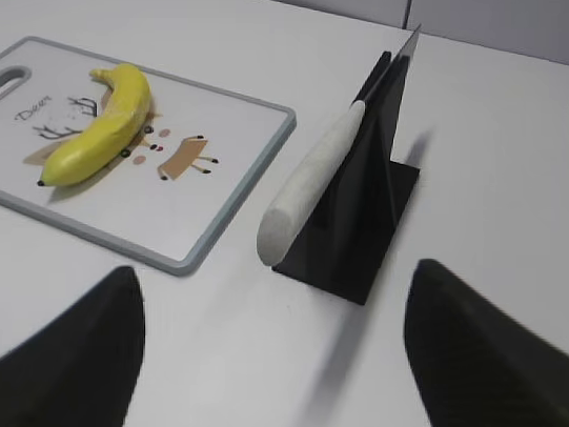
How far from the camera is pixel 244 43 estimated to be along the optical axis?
24.03 inches

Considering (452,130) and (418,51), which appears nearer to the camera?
(452,130)

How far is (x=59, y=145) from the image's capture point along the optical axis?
0.495 metres

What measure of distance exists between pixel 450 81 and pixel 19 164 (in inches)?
17.48

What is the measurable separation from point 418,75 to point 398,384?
0.352m

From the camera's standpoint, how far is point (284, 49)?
601 mm

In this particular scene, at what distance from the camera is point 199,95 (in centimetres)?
54.2

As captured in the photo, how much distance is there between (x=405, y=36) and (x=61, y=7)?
1.452ft

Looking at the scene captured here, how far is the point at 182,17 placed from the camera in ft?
2.138

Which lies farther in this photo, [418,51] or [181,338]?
[418,51]

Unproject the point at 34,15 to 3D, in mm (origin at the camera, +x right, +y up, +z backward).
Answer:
(-321, 255, -659)

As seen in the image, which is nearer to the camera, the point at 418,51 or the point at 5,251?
the point at 5,251

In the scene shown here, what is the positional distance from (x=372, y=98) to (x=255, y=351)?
0.193m

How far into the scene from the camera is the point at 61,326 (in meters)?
0.090

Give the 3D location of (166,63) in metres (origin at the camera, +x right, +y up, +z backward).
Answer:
(-0.135, 0.172, -0.588)

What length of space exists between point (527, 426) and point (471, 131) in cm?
47.6

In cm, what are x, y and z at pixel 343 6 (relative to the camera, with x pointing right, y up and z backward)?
(7.5, 26.4, -65.4)

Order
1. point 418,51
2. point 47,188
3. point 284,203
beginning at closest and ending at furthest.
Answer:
point 284,203 < point 47,188 < point 418,51

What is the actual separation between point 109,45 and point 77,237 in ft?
0.942

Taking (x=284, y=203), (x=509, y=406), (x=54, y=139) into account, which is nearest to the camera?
(x=509, y=406)

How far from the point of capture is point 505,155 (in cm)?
48.5

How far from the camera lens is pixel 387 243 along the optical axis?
419 millimetres

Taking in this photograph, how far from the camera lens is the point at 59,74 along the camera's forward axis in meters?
0.569
